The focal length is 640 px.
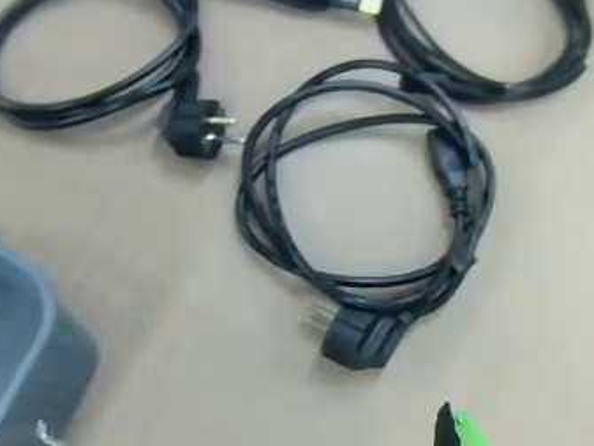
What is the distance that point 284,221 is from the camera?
382 millimetres

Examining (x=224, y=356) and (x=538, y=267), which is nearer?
(x=224, y=356)

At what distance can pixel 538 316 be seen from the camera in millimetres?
383

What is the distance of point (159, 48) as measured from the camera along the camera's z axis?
0.43 meters

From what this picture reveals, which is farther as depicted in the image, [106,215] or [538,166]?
[538,166]

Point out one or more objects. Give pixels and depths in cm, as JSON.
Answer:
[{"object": "plugged coil", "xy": [355, 337], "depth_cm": 34.3}]

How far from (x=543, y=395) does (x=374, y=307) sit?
12.7 centimetres

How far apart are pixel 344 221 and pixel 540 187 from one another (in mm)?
138

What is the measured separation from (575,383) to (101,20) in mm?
405

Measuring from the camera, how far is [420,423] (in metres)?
0.36

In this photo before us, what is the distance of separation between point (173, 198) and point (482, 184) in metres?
0.19

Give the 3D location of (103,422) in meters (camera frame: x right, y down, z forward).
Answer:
(-0.112, 0.114, 0.345)

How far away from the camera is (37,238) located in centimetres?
37.7

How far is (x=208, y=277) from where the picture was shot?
377mm

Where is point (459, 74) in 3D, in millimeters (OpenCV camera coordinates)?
(110, -102, 421)

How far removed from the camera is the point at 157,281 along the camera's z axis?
14.72 inches

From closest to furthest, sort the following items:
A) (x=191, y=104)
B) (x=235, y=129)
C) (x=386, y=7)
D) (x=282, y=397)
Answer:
(x=282, y=397)
(x=191, y=104)
(x=235, y=129)
(x=386, y=7)

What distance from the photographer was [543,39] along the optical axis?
1.485 ft
